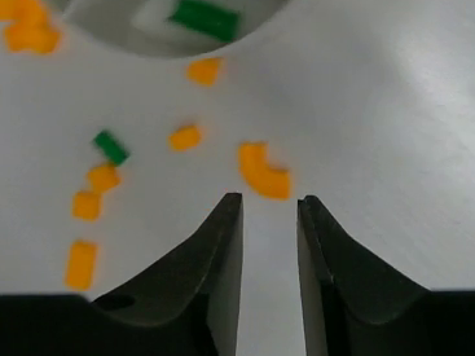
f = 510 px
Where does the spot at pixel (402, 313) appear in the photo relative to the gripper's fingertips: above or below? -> below
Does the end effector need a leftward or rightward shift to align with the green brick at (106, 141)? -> left
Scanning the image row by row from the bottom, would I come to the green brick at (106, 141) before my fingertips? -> no
